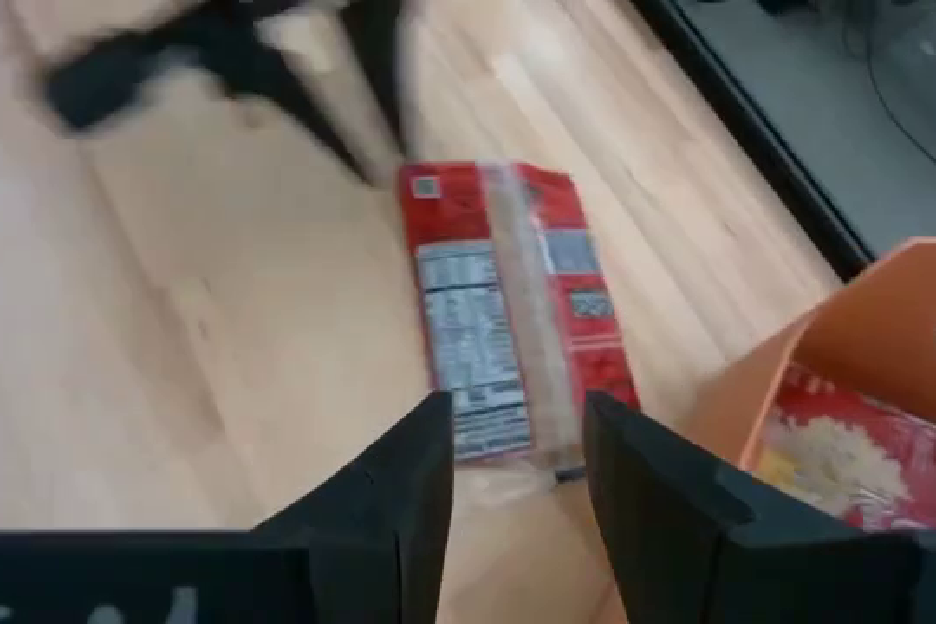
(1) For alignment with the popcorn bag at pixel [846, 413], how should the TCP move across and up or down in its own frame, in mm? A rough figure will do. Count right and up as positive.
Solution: (162, -77)
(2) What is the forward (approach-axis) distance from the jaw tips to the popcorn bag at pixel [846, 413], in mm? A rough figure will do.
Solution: 130
